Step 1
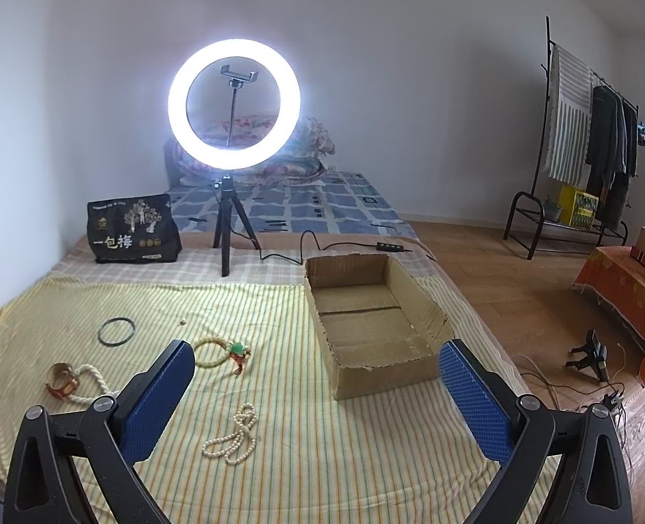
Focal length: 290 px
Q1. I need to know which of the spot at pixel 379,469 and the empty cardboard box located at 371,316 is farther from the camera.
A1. Between the empty cardboard box located at 371,316 and the spot at pixel 379,469, the one that lies farther from the camera is the empty cardboard box located at 371,316.

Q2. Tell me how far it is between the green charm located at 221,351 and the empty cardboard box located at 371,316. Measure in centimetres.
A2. The 3D distance between the green charm located at 221,351 and the empty cardboard box located at 371,316 comes to 24.3 cm.

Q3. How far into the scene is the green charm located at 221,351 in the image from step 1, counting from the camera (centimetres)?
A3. The green charm located at 221,351 in the image from step 1 appears at a camera distance of 38.4 cm.

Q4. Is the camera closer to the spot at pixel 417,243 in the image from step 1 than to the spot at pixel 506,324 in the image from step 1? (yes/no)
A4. Yes.

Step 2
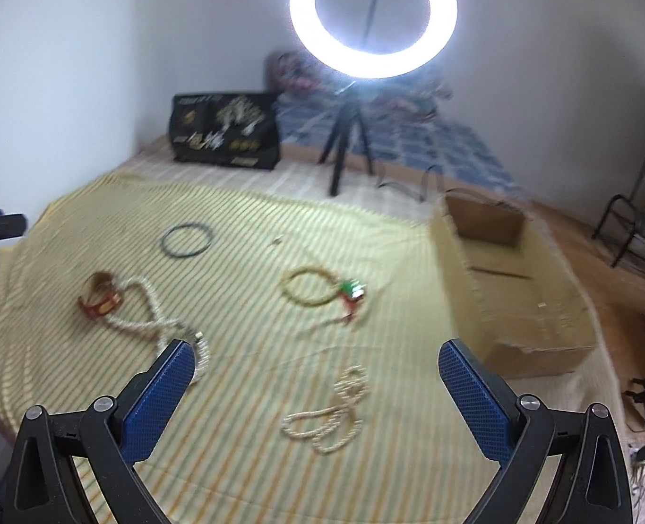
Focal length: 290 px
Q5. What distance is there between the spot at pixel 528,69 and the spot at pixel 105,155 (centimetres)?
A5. The spot at pixel 528,69 and the spot at pixel 105,155 sit about 192.4 cm from each other.

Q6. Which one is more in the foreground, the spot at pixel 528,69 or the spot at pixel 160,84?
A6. Between the spot at pixel 528,69 and the spot at pixel 160,84, the lens is nearest to the spot at pixel 160,84.

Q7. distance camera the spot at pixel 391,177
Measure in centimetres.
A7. The distance between the lens and the spot at pixel 391,177 is 56.9 cm.

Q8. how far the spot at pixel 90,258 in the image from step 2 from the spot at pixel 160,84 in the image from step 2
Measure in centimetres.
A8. Measured in 3D, the distance from the spot at pixel 90,258 in the image from step 2 to the spot at pixel 160,84 in the image from step 2 is 51.7 cm.

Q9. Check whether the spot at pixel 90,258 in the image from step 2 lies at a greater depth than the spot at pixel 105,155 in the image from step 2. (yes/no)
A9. No.

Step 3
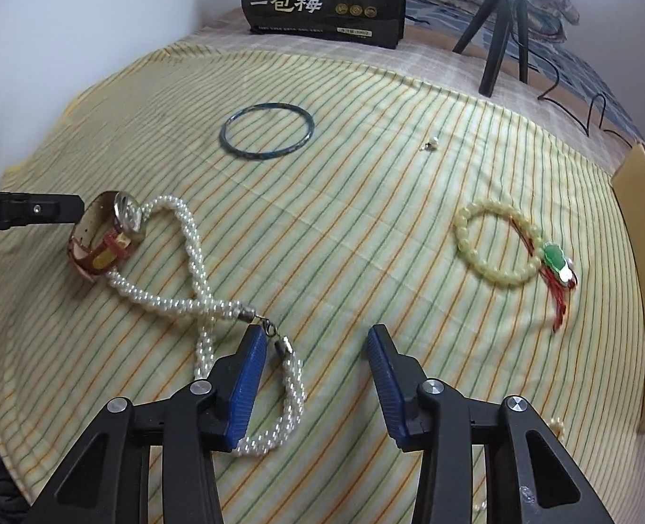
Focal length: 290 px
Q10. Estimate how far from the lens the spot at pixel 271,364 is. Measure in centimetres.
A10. The distance between the lens and the spot at pixel 271,364 is 12.0 cm.

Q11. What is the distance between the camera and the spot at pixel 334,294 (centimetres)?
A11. In camera coordinates, the spot at pixel 334,294 has a depth of 13.4 cm.

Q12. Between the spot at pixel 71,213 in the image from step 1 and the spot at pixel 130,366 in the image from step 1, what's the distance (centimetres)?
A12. In the real scene, the spot at pixel 71,213 in the image from step 1 and the spot at pixel 130,366 in the image from step 1 are separated by 56.6 cm, point to point.

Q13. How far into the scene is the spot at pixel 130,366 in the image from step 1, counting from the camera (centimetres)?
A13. In camera coordinates, the spot at pixel 130,366 in the image from step 1 has a depth of 32.7 cm.

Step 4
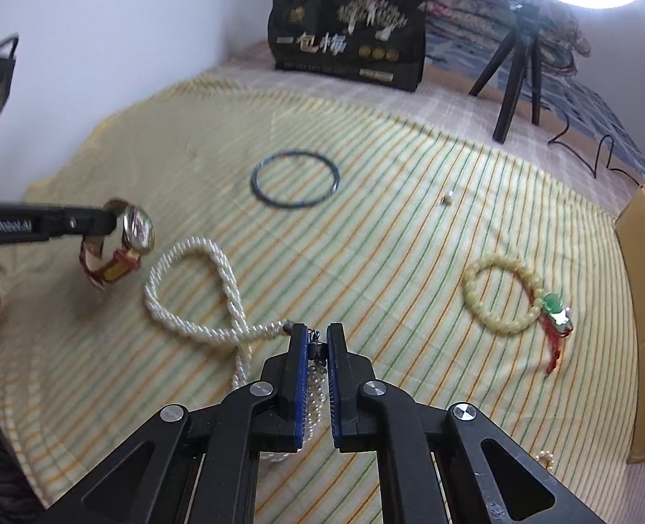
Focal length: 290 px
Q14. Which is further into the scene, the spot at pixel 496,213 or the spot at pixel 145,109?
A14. Of the spot at pixel 496,213 and the spot at pixel 145,109, the one farther from the camera is the spot at pixel 145,109.

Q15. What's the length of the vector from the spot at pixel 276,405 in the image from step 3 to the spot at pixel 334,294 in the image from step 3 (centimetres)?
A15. A straight line from the spot at pixel 276,405 in the image from step 3 to the spot at pixel 334,294 in the image from step 3 would be 5.7 cm long.

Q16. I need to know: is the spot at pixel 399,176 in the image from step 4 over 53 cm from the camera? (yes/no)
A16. No.

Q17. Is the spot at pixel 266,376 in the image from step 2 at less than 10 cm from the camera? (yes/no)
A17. No.

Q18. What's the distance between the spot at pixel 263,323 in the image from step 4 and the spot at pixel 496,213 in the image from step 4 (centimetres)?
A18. The distance of the spot at pixel 263,323 in the image from step 4 from the spot at pixel 496,213 in the image from step 4 is about 19.2 cm.

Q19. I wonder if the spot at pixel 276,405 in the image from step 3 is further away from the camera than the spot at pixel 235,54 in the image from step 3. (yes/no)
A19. No.

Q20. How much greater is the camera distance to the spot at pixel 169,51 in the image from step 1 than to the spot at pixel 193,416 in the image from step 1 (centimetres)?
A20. From the camera, the spot at pixel 169,51 in the image from step 1 is more distant than the spot at pixel 193,416 in the image from step 1 by 65.4 cm.

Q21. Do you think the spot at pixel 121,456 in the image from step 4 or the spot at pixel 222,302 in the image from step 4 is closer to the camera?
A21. In the comparison between the spot at pixel 121,456 in the image from step 4 and the spot at pixel 222,302 in the image from step 4, the closer to the camera is the spot at pixel 121,456 in the image from step 4.

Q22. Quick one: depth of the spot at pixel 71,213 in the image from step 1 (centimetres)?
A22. The estimated depth of the spot at pixel 71,213 in the image from step 1 from the camera is 57.3 cm.

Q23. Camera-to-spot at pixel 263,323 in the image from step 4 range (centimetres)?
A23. The depth of the spot at pixel 263,323 in the image from step 4 is 15.7 cm.

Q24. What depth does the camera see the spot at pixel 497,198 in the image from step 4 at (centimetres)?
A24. The z-distance from the camera to the spot at pixel 497,198 in the image from step 4 is 21.1 cm.

